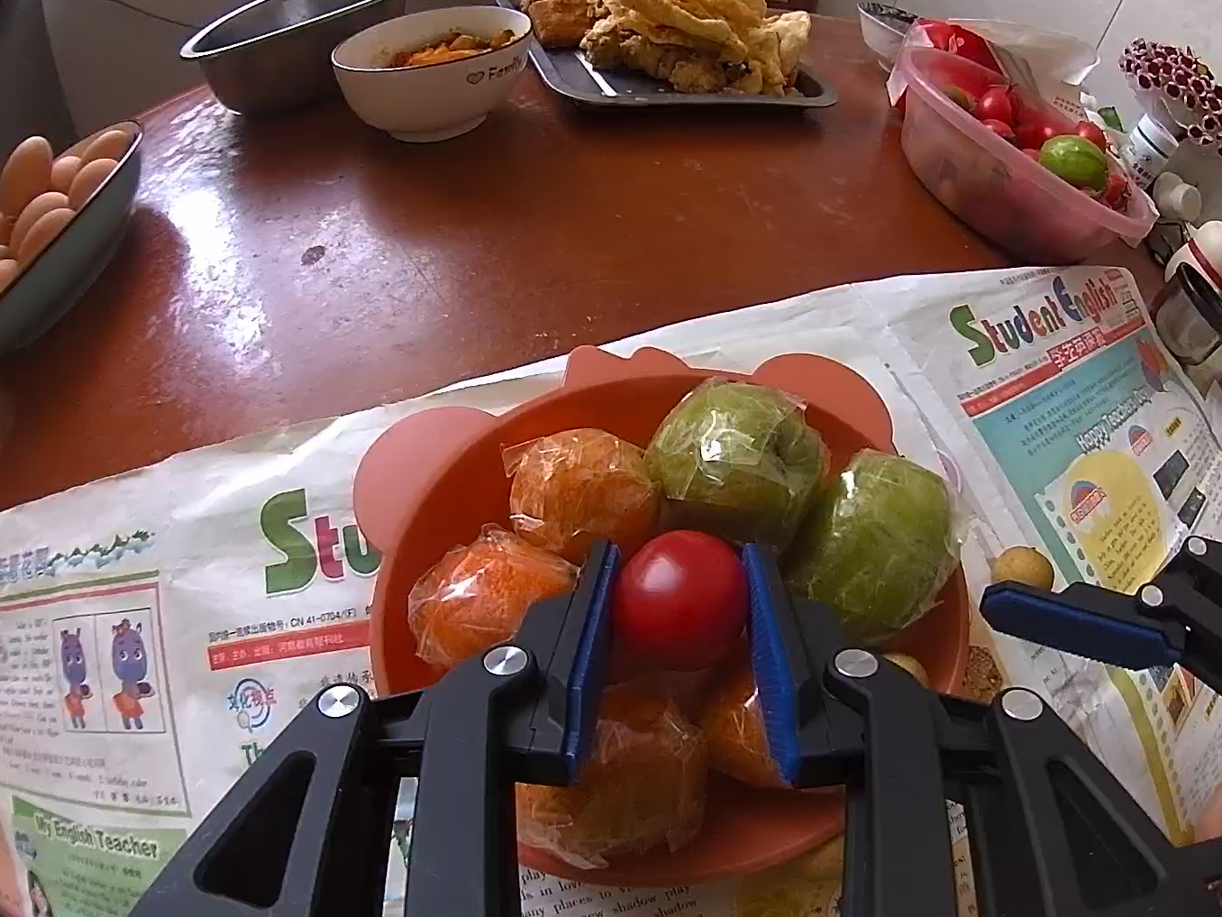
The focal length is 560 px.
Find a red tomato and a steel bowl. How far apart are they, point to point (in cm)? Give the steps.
Red tomato: at (680, 598), depth ≈ 10.2 cm
Steel bowl: at (292, 45), depth ≈ 21.1 cm
Offset across the image ≈ 34.9 cm
Depth offset = 21.1 − 10.2 = 10.9 cm
Distance = √(offset across the image² + depth offset²) = √(34.9² + 10.9²) = 36.6 cm
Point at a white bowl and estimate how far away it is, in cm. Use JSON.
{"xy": [437, 74], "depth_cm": 20.5}
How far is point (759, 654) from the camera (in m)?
0.09
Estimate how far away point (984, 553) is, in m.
0.18
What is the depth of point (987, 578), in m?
0.17
